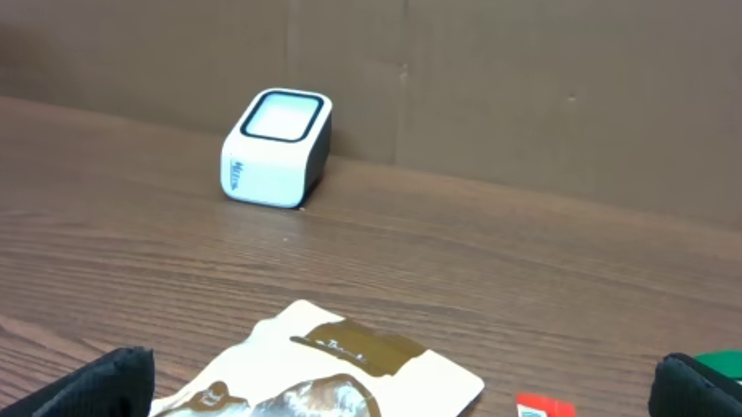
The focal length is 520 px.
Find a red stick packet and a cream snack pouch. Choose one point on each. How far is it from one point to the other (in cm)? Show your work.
Red stick packet: at (546, 414), depth ≈ 27.8 cm
Cream snack pouch: at (324, 400), depth ≈ 28.3 cm
Offset in the image plane ≈ 12.0 cm
Depth offset = 28.3 - 27.8 = 0.5 cm
Total distance = √(offset in the image plane² + depth offset²) = √(12.0² + 0.5²) = 12.0 cm
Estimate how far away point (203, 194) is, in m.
0.541
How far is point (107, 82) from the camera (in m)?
0.730
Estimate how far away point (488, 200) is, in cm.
58.5
